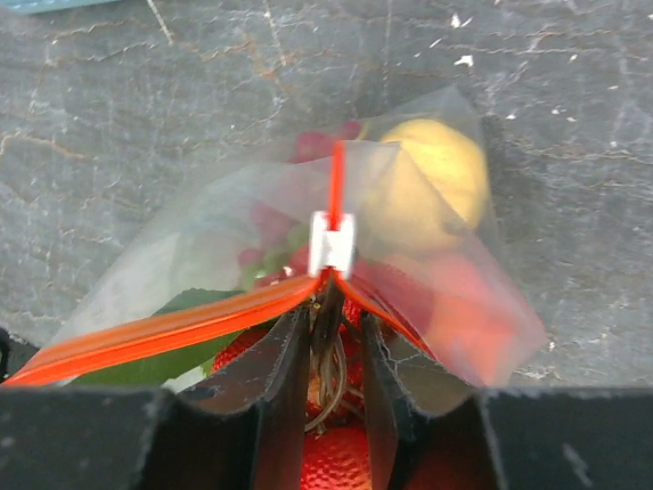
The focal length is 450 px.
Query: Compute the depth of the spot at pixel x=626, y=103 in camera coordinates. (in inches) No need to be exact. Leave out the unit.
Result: 10
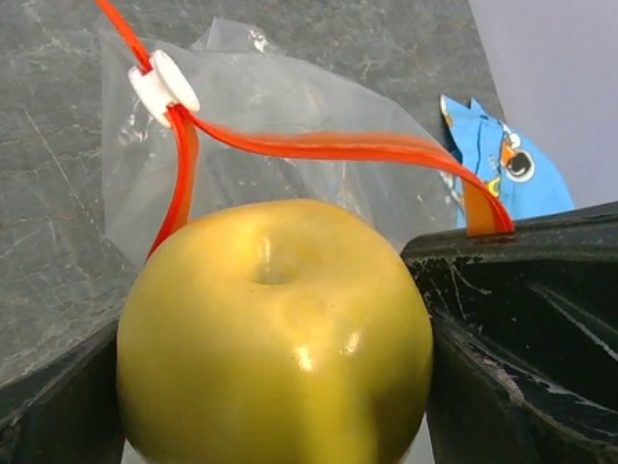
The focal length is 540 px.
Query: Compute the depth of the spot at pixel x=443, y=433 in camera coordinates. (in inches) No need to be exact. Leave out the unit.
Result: 5
